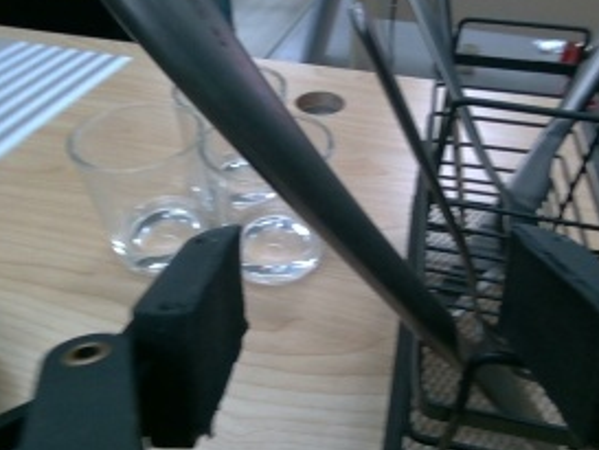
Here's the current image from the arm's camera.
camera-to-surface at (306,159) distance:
8.1 centimeters.
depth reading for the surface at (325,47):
205.2 centimeters.
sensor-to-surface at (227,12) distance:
204.8 centimeters.
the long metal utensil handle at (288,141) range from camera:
7.9 centimeters.
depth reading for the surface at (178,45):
7.0 centimeters.
